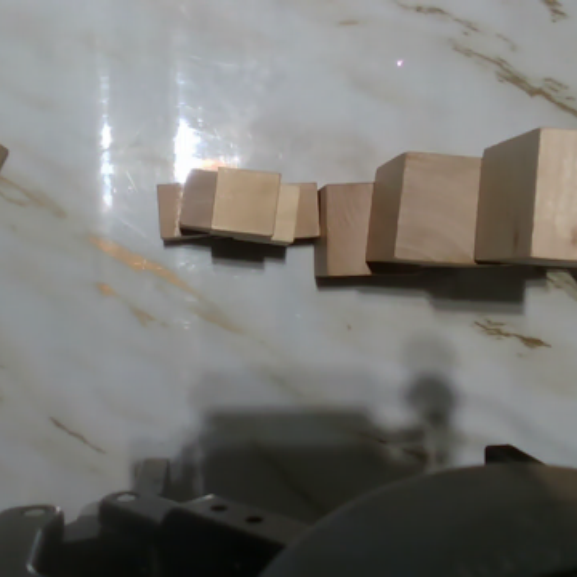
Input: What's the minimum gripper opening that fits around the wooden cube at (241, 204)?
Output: 0.031 m
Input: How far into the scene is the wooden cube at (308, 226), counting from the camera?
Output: 0.395 m
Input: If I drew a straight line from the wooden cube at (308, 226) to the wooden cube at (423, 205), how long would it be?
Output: 0.082 m
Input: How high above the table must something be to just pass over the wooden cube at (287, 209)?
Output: 0.069 m
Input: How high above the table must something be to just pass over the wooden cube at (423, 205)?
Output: 0.103 m
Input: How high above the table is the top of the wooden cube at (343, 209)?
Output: 0.050 m
